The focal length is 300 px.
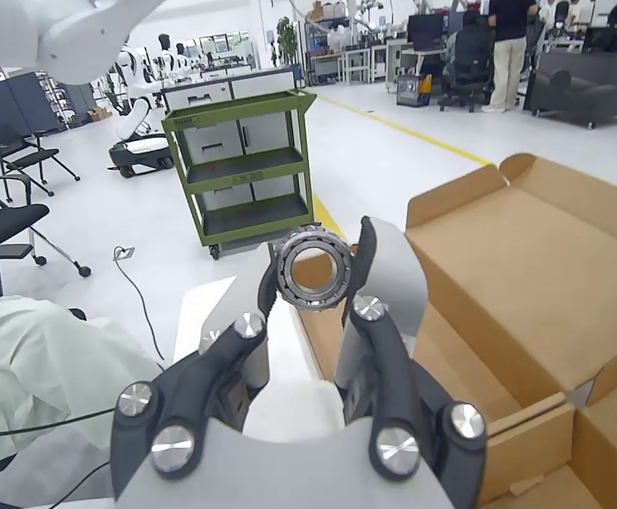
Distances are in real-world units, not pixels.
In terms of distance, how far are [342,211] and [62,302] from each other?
1651 mm

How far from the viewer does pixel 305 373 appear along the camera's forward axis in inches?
16.02

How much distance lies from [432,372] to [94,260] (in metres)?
2.061

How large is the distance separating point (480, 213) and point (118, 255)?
1.969m

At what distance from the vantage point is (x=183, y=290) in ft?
4.855

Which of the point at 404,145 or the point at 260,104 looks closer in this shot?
the point at 260,104

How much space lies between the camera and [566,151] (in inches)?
91.20

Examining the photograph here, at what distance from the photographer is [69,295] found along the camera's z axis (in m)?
1.545

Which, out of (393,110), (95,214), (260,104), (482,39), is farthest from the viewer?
(393,110)

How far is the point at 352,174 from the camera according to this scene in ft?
7.873

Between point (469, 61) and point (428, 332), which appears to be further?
point (469, 61)

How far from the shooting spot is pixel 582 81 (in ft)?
8.186

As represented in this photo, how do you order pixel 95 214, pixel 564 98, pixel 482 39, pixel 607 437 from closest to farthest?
pixel 607 437 < pixel 95 214 < pixel 564 98 < pixel 482 39

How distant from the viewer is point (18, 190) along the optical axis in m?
2.960

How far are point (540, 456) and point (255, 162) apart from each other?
1.566 meters

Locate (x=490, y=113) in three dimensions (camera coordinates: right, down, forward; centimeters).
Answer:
(210.3, -163.6, 336.5)

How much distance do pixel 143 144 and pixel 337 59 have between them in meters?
3.995

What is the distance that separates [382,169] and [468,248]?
2.123 m

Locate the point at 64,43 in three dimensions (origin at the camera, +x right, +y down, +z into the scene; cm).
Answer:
(-28.7, -24.7, 31.3)

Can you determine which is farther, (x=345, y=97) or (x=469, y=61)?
(x=345, y=97)

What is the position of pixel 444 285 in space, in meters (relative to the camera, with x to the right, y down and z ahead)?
(0.191, 0.043, 0.426)

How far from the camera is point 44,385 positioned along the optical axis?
1.745 ft

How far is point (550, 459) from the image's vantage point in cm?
27.0
